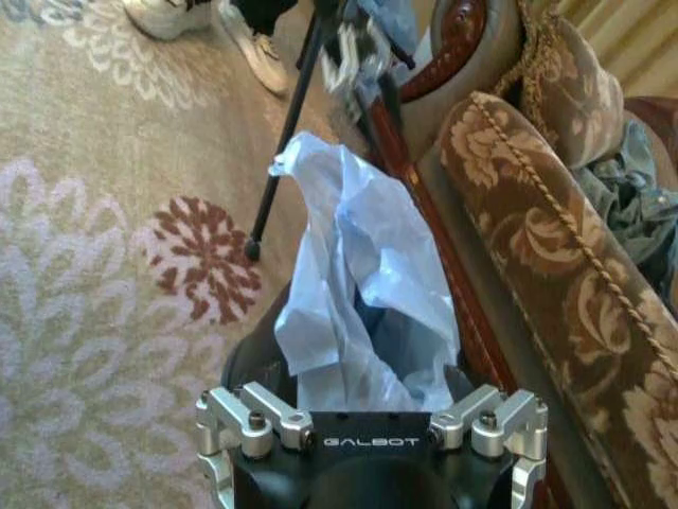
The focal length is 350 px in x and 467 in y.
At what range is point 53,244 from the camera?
46.9cm

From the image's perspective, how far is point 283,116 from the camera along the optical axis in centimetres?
109.0

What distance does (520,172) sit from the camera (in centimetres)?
83.1

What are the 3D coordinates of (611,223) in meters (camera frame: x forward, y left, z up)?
(1.092, -0.861, 0.093)

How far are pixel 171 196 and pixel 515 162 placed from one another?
77.6 cm

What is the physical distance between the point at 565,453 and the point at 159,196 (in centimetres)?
93.0

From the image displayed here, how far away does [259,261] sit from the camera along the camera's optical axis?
71.9 cm

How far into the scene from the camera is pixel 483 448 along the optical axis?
0.121m

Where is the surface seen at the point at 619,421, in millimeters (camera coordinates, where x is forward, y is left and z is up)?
(640, -518, -223)

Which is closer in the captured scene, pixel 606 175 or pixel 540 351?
pixel 540 351

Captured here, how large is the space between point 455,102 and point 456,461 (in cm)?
106.6

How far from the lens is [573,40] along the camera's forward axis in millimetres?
947

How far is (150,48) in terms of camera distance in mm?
812

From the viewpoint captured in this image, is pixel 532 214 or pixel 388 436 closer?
pixel 388 436

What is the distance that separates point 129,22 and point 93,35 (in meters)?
0.121

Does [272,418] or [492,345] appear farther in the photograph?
[492,345]

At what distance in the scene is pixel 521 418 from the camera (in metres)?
0.136
